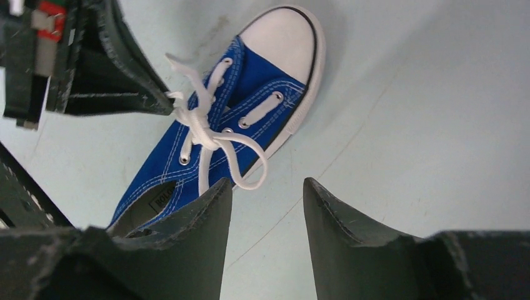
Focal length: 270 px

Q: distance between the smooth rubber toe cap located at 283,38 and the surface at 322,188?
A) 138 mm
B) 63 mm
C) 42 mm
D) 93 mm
A) 138 mm
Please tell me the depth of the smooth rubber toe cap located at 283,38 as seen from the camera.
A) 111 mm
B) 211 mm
B) 211 mm
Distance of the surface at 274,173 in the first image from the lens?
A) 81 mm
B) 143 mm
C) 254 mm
C) 254 mm
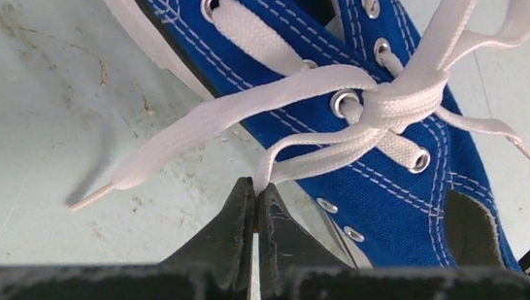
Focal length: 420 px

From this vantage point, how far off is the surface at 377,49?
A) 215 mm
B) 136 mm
B) 136 mm
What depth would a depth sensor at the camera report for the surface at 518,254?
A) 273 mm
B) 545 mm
A) 273 mm
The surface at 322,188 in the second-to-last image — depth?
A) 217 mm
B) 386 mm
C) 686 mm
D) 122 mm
D) 122 mm
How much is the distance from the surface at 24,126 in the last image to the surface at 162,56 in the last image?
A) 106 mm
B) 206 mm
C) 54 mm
C) 54 mm
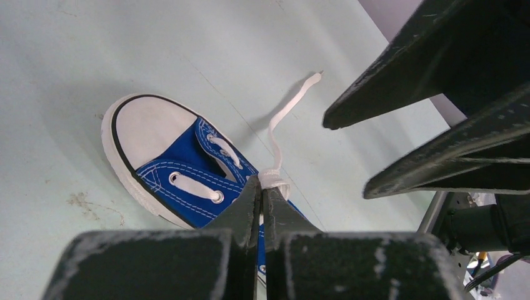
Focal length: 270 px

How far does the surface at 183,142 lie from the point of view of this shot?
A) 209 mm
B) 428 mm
A) 209 mm
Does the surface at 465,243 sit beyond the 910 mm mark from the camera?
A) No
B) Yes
A) No
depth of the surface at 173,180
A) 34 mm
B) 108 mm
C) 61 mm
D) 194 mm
D) 194 mm
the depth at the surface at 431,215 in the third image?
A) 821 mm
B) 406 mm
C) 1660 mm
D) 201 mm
B) 406 mm
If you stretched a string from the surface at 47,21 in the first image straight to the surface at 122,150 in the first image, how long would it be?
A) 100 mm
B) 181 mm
B) 181 mm
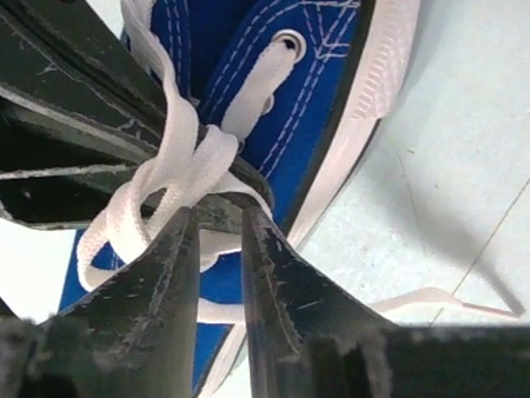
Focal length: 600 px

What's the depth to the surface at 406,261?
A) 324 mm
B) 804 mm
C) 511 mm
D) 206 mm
D) 206 mm
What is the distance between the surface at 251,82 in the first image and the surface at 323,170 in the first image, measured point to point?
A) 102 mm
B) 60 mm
A) 102 mm
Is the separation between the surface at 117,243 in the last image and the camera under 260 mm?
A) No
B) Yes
B) Yes
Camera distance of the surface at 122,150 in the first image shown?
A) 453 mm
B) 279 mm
B) 279 mm
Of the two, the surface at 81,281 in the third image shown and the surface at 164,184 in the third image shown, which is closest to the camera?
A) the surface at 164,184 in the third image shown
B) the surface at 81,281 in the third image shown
B) the surface at 81,281 in the third image shown
